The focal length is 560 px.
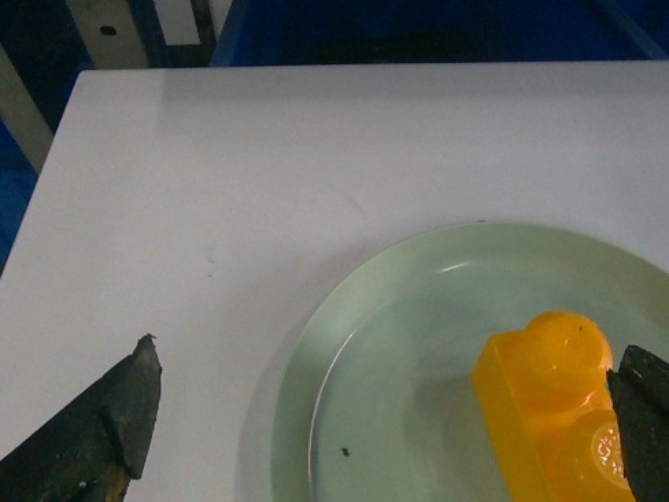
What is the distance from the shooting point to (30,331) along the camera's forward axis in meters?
0.24

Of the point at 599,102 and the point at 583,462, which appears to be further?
the point at 599,102

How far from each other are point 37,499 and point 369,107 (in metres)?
0.28

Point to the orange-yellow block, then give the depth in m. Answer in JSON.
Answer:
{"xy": [555, 431], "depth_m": 0.159}

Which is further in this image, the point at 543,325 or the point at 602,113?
the point at 602,113

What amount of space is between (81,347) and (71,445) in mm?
173

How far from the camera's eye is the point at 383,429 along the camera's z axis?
8.06 inches

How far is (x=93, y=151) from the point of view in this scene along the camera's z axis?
0.30m

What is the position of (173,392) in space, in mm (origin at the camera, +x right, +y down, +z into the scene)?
(-63, 56, 219)

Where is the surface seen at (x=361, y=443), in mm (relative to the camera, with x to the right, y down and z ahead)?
(10, 70, 202)

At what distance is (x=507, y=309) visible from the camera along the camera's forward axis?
23.3cm

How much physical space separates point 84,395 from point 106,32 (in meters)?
0.41

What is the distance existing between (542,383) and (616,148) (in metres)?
0.18

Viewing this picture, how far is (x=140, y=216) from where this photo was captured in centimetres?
27.3

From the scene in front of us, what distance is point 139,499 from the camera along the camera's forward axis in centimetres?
19.7

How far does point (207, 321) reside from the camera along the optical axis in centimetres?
23.7

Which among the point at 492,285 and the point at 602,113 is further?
the point at 602,113

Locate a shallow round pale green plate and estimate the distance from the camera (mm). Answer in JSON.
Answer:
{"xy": [391, 362], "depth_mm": 219}

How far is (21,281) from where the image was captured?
253 millimetres
